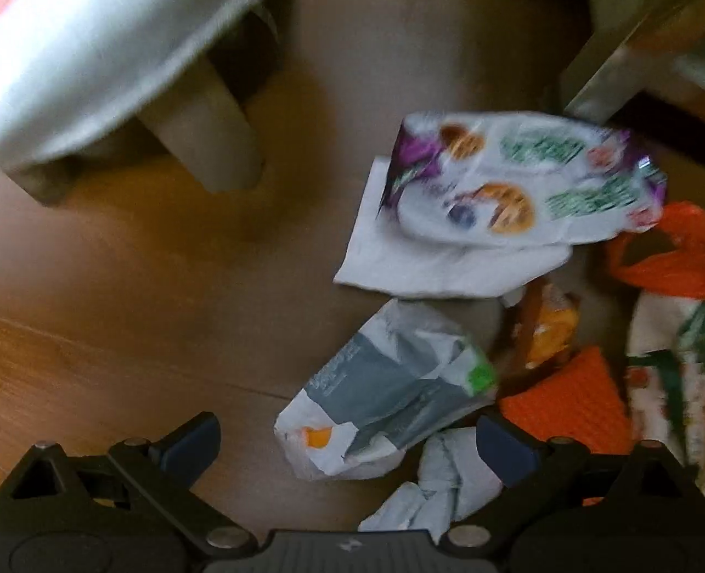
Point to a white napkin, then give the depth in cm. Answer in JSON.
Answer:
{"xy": [409, 260], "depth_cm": 21.4}

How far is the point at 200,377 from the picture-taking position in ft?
0.771

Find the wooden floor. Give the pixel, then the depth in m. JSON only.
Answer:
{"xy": [79, 348], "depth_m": 0.239}

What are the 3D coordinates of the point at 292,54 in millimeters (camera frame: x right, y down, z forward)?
(-40, -159, 247)

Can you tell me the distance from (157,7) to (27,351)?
10.68 inches

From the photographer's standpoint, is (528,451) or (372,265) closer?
(528,451)

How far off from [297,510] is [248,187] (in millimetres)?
202

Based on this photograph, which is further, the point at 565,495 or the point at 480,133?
the point at 480,133

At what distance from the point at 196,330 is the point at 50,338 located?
0.128 meters

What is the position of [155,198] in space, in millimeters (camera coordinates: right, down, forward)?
(-128, -60, 243)

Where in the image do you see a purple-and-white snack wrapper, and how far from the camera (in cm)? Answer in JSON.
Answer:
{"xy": [513, 178], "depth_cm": 21.8}

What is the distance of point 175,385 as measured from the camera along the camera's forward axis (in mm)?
235

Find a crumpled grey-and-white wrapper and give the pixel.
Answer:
(387, 392)

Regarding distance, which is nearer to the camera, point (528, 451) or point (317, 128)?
point (528, 451)

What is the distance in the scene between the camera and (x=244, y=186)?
239mm

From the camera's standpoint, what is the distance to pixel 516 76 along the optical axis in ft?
0.790

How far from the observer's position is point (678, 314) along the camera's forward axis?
7.32 inches

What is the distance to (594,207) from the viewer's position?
0.666 ft

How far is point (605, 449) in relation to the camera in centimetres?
19.8

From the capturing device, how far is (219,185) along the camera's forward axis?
9.21 inches

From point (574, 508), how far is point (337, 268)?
191 millimetres

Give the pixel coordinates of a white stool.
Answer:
(52,62)
